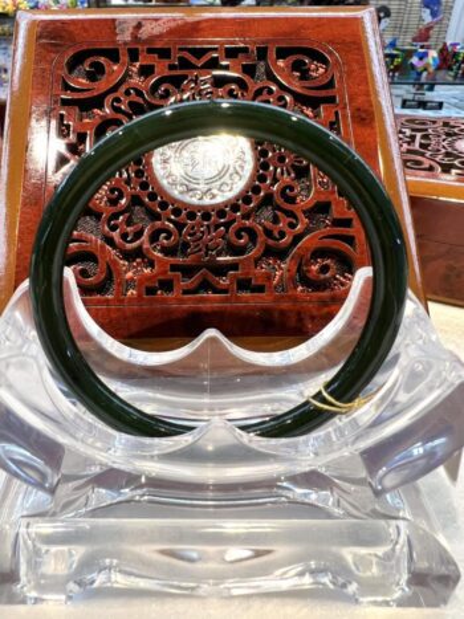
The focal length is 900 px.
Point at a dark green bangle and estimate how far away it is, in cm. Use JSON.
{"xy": [208, 125], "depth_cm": 17.7}
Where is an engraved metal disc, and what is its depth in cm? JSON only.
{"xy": [204, 168], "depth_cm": 24.6}
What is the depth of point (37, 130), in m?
0.245
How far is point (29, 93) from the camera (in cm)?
25.0
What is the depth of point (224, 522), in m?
0.186
